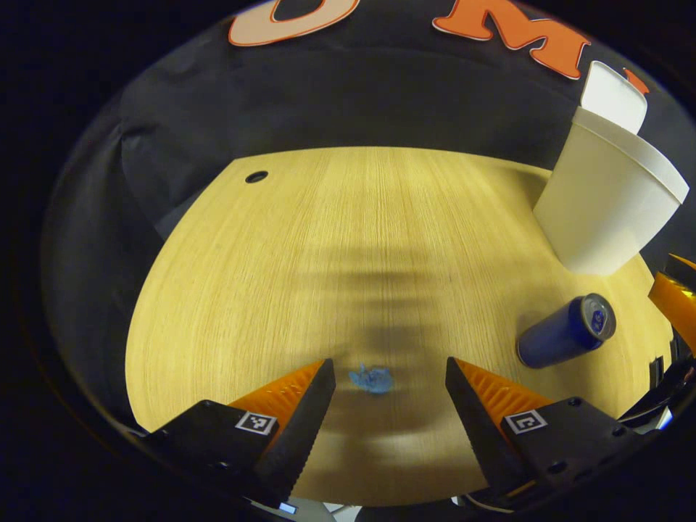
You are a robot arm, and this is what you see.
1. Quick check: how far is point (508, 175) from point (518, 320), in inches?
approximately 15.2 in
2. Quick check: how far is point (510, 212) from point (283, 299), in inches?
approximately 14.3 in
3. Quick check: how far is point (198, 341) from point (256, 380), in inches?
approximately 3.6 in
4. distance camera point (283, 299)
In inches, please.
approximately 9.4 in
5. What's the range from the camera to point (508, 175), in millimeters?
approximately 387 mm
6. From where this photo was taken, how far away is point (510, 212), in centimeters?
approximately 30.3 cm
